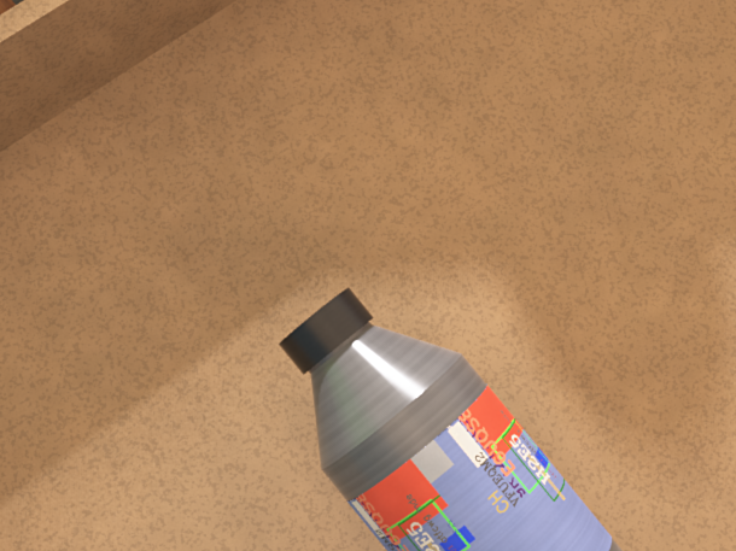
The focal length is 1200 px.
<question>What is the true 3D distance from the bottle at (457, 488) to the spot at pixel (71, 333)?</question>
<answer>I get 6.8 in.</answer>
<question>What is the true 3D distance from the spot at pixel (624, 277) to the spot at pixel (320, 201)?</question>
<answer>I get 5.0 in.</answer>
<question>What is the true 3D distance from the spot at pixel (222, 60) to the spot at pixel (233, 119)?</question>
<answer>I get 1.0 in.</answer>
